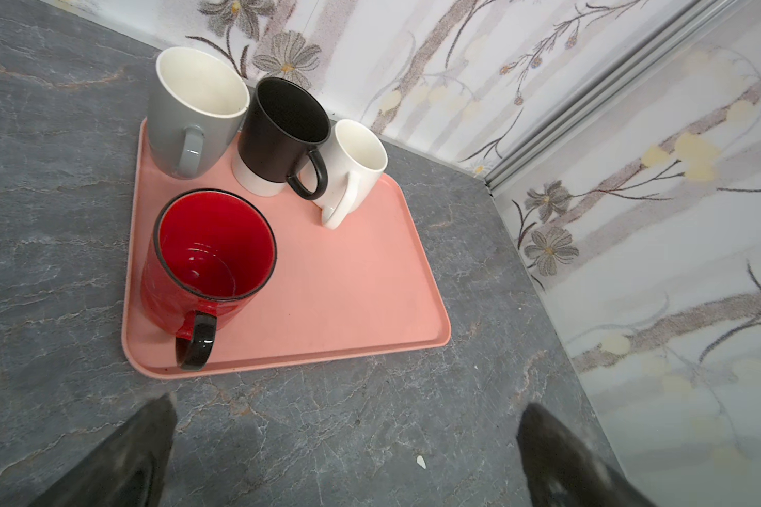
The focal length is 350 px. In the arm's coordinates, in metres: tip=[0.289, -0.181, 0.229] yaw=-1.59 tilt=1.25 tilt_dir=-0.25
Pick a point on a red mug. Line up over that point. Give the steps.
Red mug: at (208, 257)
Going straight down, the gripper lands at: (158, 492)
Gap right in the picture ≈ -0.012 m (measured parallel to the ground, though from here the point appears right of the landing spot)
Gap up in the picture ≈ 0.165 m
Picture right, in the arm's axes = (cos(yaw), sin(yaw)) = (cos(-1.59), sin(-1.59)) = (-0.019, -1.000)
Picture up, in the arm's axes = (-sin(yaw), cos(yaw)) = (1.000, -0.019)
Move = gap right · picture right + gap up · picture up = -0.012 · (-0.019, -1.000) + 0.165 · (1.000, -0.019) = (0.165, 0.009) m
New position = tip + move = (0.289, -0.181) + (0.165, 0.009) = (0.454, -0.172) m
Length of the move = √(0.165² + 0.009²) = 0.165 m
Already lined up (within 0.02 m)? 0.165 ≥ 0.02, so no
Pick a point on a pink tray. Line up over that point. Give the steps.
Pink tray: at (353, 289)
Going straight down, the gripper lands at: (158, 492)
Gap right in the picture ≈ 0.161 m
Gap up in the picture ≈ 0.190 m
Picture right, in the arm's axes = (cos(yaw), sin(yaw)) = (cos(-1.59), sin(-1.59)) = (-0.019, -1.000)
Picture up, in the arm's axes = (-sin(yaw), cos(yaw)) = (1.000, -0.019)
Move = gap right · picture right + gap up · picture up = 0.161 · (-0.019, -1.000) + 0.190 · (1.000, -0.019) = (0.187, -0.165) m
New position = tip + move = (0.289, -0.181) + (0.187, -0.165) = (0.476, -0.346) m
Length of the move = √(0.187² + (-0.165)²) = 0.249 m
Already lined up (within 0.02 m)? 0.249 ≥ 0.02, so no
